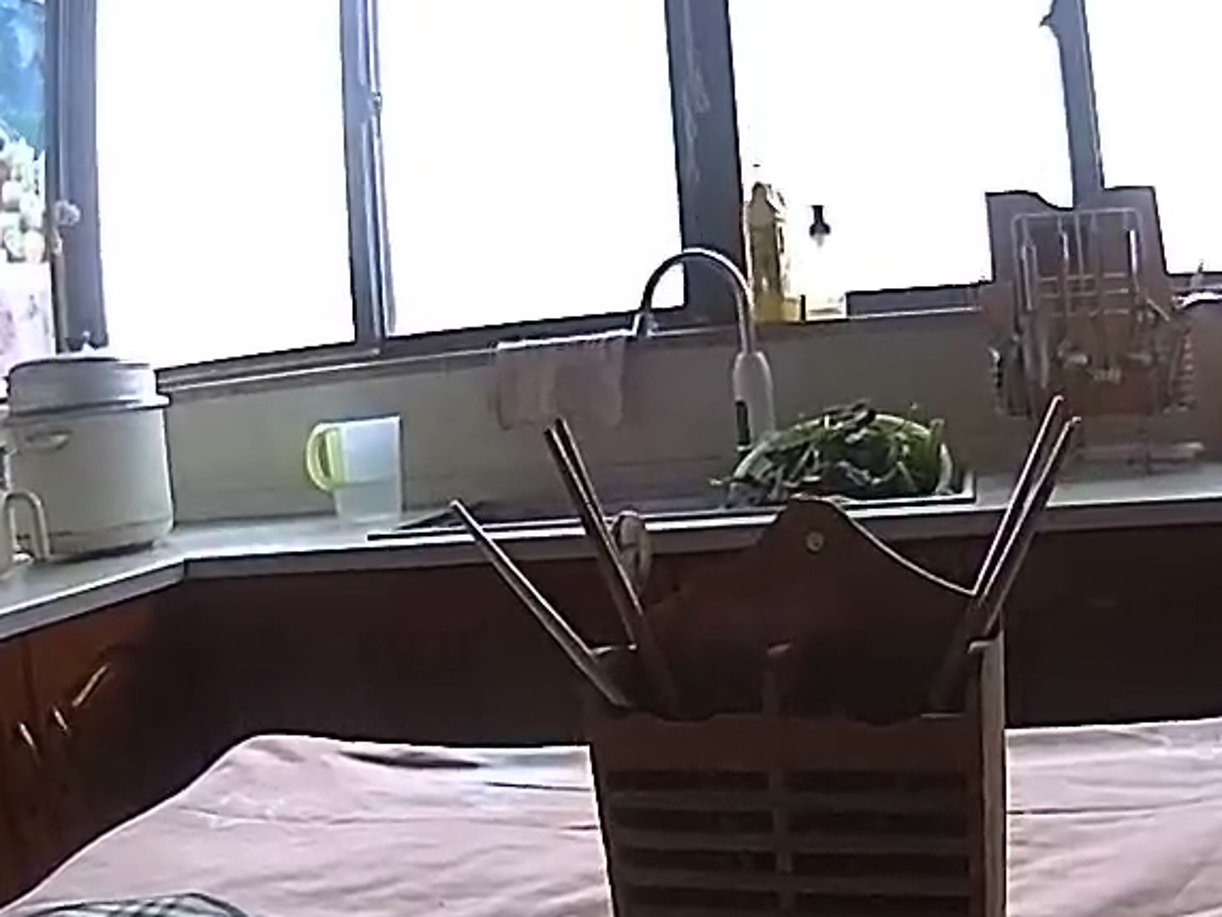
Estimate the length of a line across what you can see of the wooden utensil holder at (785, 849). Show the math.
True span ≈ 14.7 cm
Edges: (603, 834), (1004, 826)
Span in the image = √((1004 - 603)² + (834 - 826)²) = 401 px
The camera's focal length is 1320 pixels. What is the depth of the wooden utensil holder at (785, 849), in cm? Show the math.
Distance = focal length × true span / span in the image = 1320 × 14.7 / 401 = 48.4 cm
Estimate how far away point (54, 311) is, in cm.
239.8
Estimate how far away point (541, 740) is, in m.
1.655
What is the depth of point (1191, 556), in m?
1.481
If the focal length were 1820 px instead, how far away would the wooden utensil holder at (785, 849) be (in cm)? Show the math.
Distance = focal length × true span / span in the image = 1820 × 14.7 / 401 = 66.7 cm
